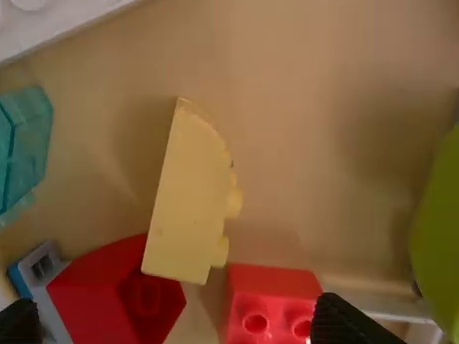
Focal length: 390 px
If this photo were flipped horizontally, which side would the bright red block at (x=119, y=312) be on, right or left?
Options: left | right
right
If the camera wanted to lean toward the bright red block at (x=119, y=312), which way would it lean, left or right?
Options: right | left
left
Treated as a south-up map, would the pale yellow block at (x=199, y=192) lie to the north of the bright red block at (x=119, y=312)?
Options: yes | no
no
